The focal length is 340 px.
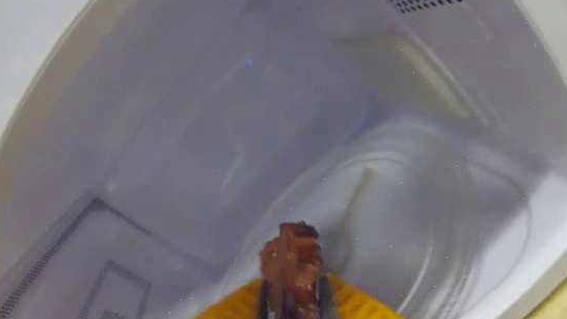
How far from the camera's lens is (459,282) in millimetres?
136

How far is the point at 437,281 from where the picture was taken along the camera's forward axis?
0.148 meters

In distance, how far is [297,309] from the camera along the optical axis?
0.115 metres

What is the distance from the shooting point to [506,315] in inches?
4.19

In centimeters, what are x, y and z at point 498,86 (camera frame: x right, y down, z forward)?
(9.0, -3.4, 11.5)

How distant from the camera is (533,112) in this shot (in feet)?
0.351

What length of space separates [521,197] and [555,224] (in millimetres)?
30

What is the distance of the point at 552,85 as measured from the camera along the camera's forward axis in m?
0.085

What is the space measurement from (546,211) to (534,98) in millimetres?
62

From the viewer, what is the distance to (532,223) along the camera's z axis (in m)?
0.120

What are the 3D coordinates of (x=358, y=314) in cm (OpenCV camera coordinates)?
(2.7, 6.4, 10.6)

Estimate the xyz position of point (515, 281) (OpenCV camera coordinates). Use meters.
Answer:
(0.100, 0.061, 0.110)

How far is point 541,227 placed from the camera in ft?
0.377

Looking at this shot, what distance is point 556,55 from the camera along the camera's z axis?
0.074 meters
